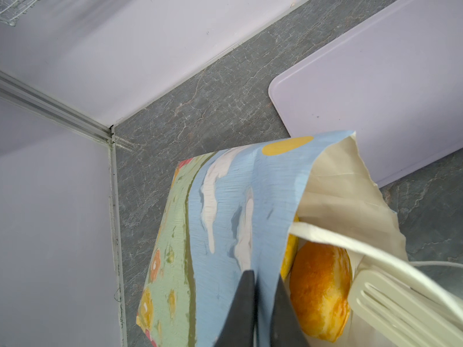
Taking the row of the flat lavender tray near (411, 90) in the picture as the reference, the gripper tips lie below it.
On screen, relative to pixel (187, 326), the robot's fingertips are higher.
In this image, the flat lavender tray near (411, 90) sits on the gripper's right.
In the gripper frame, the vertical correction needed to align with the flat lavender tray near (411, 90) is 6 centimeters up.
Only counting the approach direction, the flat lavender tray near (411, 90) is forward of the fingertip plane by 27 centimeters.
